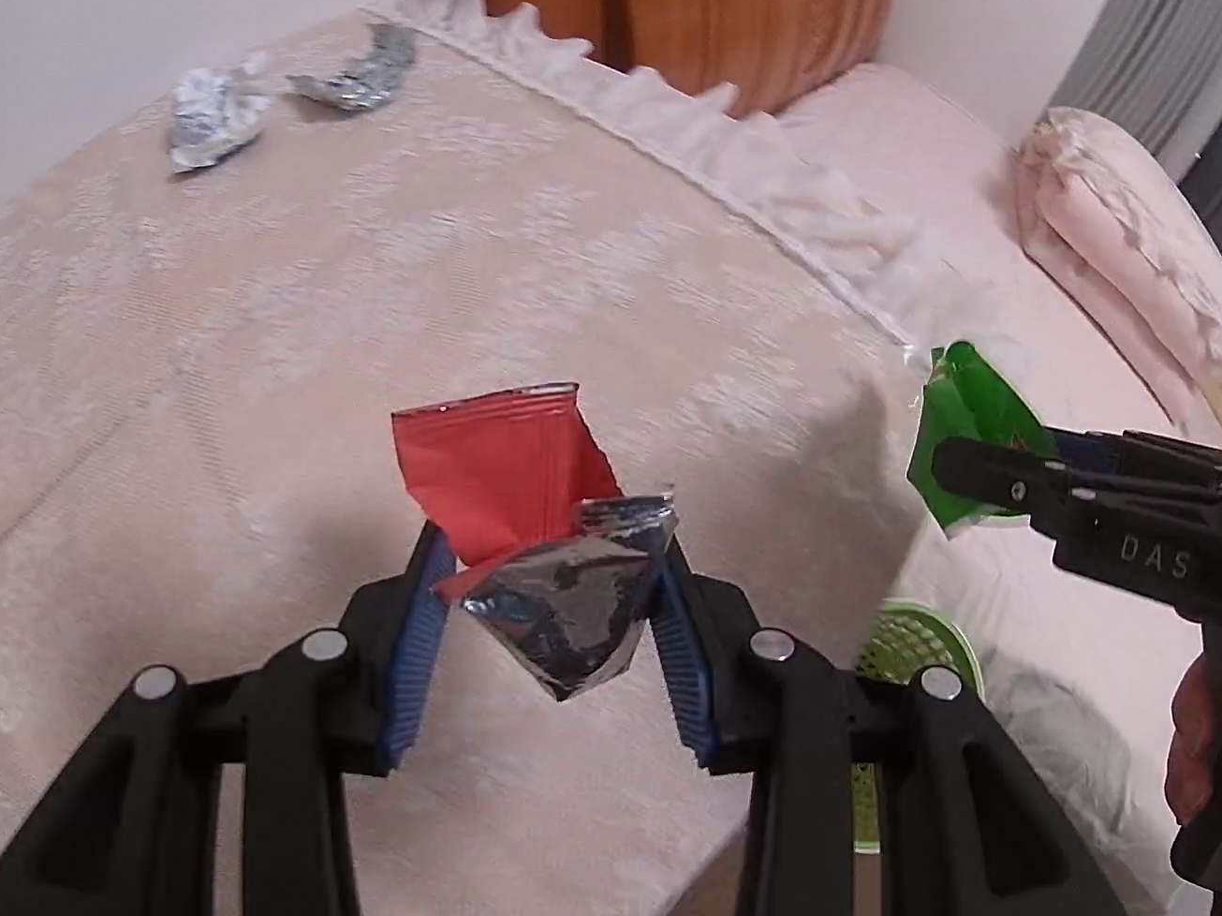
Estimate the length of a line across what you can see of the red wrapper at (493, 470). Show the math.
True size ~ 3.5 cm
Opposite edges: (415, 498), (591, 437)
Size in pixels = sqrt((591 - 415)**2 + (498 - 437)**2) = 186 px
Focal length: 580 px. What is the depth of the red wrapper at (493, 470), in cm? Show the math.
Depth = focal length * true size / size in pixels = 580 * 3.5 / 186 = 10.9 cm
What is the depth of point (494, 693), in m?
0.176
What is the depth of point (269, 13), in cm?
37.4
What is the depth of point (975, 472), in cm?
13.2
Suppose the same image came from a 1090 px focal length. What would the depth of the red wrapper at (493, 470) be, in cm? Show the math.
Depth = focal length * true size / size in pixels = 1090 * 3.5 / 186 = 20.5 cm
